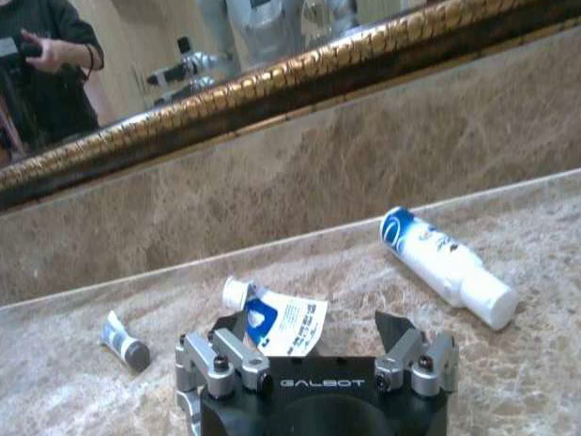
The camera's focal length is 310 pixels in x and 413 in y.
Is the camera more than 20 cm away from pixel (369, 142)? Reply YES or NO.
YES
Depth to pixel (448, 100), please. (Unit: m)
0.349 m
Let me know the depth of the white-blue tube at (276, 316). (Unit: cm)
31.0 cm
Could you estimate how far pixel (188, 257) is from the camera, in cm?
47.7 cm
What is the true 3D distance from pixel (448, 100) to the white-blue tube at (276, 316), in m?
0.267 m
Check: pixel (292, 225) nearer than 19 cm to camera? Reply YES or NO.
NO
